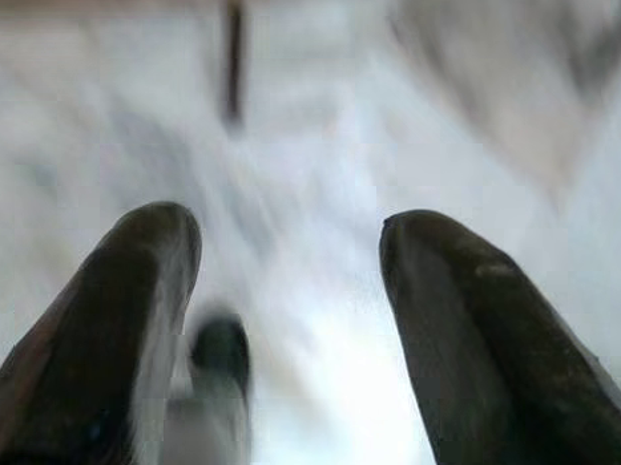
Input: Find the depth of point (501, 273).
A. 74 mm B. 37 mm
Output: A. 74 mm
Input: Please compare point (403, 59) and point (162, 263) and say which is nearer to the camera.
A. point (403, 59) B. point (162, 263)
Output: B. point (162, 263)
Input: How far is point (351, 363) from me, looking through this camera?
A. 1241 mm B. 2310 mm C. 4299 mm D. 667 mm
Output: D. 667 mm
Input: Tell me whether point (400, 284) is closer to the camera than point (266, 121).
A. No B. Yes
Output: B. Yes
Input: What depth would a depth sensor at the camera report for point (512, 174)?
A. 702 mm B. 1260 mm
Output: A. 702 mm
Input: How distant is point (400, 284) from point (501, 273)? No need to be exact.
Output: 25 mm
